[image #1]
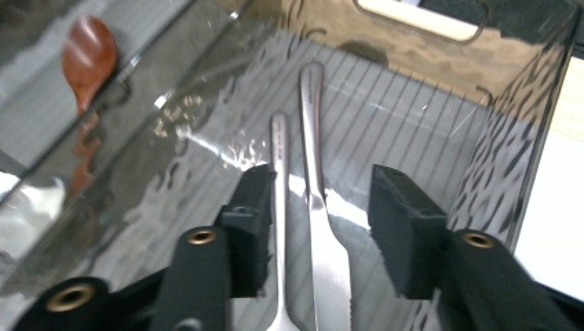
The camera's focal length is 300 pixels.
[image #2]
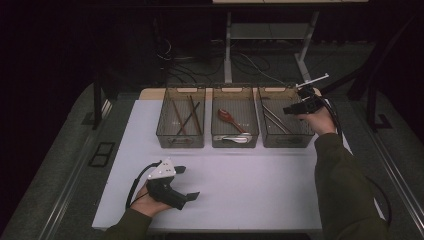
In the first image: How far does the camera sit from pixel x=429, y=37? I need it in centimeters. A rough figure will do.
Looks like 20 centimetres.
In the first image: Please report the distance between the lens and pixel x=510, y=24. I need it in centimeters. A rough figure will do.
Around 17 centimetres.
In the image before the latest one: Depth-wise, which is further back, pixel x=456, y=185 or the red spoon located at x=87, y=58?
the red spoon located at x=87, y=58
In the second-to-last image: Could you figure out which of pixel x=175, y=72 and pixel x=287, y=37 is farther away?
It would be pixel x=287, y=37.
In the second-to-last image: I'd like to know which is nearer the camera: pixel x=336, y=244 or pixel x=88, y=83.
Pixel x=336, y=244, by the look of it.
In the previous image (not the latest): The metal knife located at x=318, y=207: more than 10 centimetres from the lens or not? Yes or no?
yes
